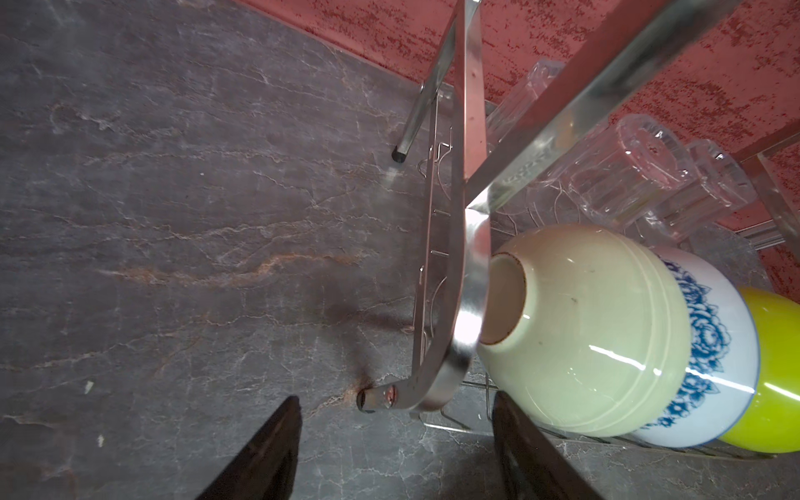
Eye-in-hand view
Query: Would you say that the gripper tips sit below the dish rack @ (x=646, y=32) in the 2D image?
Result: Yes.
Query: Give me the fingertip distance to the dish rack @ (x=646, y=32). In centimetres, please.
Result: Approximately 10.8 centimetres.
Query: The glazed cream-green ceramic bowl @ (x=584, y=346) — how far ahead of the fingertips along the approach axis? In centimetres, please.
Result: Approximately 2.9 centimetres.
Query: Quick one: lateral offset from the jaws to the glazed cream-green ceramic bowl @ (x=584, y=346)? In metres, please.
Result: 0.083 metres to the right.
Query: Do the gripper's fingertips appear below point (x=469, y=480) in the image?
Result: No.
